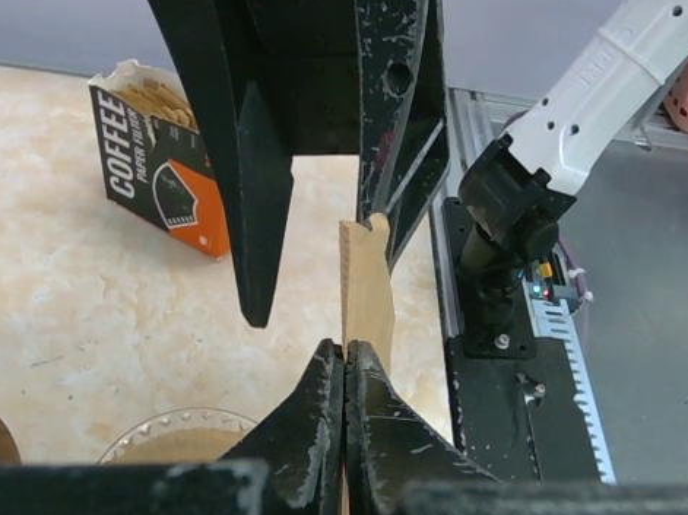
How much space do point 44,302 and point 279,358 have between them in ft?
0.672

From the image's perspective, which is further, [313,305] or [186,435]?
[313,305]

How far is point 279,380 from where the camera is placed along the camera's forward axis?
52.5cm

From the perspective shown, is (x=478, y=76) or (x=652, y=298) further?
(x=478, y=76)

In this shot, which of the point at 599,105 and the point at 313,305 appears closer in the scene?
the point at 599,105

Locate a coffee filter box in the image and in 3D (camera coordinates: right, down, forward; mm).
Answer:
[161, 167], at (-157, -78, 547)

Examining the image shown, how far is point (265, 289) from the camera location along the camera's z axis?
221 mm

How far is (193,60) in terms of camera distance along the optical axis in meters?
0.198

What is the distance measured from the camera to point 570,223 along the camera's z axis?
711 mm

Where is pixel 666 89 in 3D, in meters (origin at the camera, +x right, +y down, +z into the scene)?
(0.449, -0.233, 0.877)

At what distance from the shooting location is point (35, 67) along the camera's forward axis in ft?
2.413

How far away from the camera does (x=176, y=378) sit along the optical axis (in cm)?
50.9

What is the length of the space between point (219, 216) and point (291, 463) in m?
0.487

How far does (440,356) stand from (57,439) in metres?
0.320

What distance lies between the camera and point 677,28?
1.441ft

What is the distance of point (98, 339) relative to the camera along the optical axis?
519 millimetres

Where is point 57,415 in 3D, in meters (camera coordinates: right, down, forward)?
(-0.217, 0.120, 0.473)

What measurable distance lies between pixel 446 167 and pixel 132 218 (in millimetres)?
442
